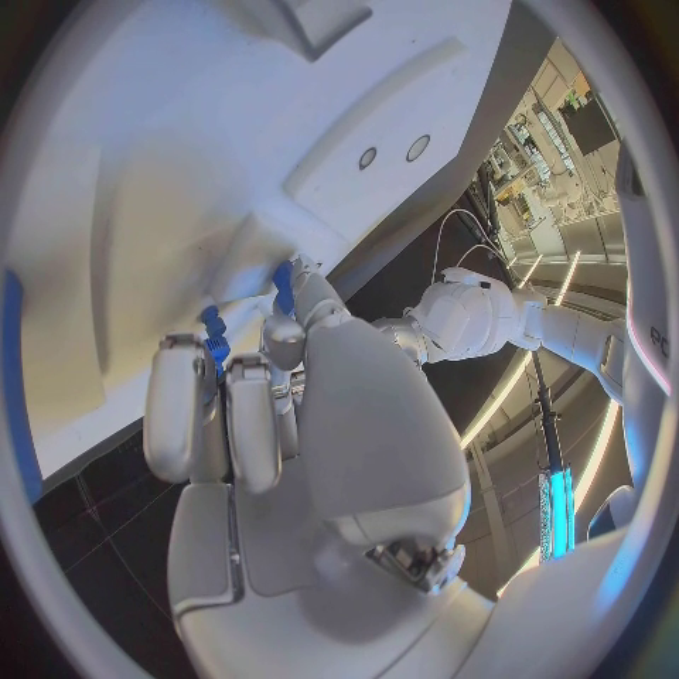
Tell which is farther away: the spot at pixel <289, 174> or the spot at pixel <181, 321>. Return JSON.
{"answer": "spot at pixel <181, 321>"}

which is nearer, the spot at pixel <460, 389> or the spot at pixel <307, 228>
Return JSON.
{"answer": "spot at pixel <307, 228>"}

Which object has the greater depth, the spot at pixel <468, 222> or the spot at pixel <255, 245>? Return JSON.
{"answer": "spot at pixel <468, 222>"}

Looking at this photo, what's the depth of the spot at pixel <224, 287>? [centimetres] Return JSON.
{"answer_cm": 9.7}

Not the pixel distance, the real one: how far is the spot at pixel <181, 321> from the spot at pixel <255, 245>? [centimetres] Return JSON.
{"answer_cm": 6.2}

